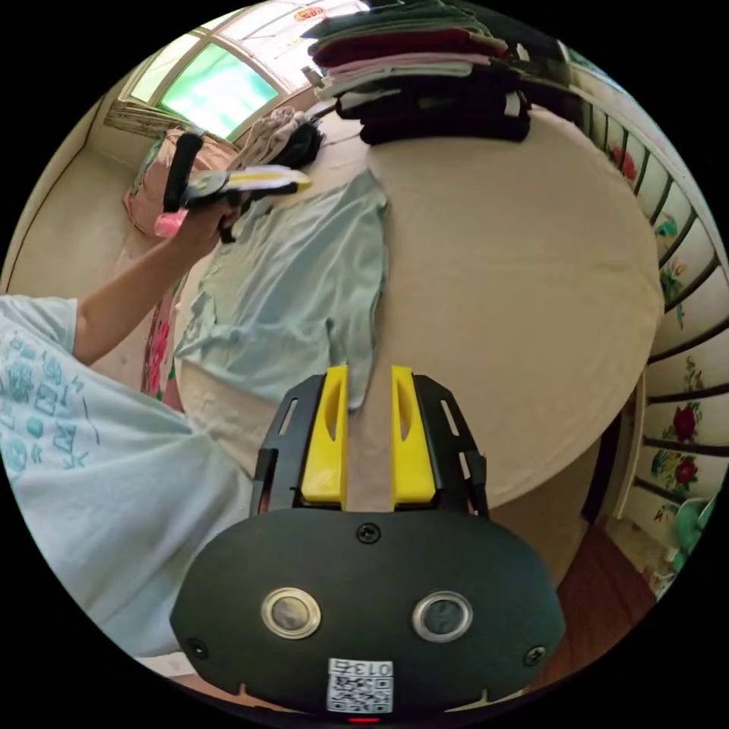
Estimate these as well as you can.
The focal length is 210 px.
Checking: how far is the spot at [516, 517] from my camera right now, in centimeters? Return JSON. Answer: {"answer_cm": 15.3}
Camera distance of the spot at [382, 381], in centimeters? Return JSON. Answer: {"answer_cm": 23.2}
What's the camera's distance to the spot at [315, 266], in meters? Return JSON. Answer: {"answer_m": 0.299}
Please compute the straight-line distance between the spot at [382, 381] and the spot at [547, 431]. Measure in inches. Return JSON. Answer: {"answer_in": 7.1}
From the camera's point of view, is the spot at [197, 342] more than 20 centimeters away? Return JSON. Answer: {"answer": true}
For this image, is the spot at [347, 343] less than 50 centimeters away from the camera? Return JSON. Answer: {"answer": true}
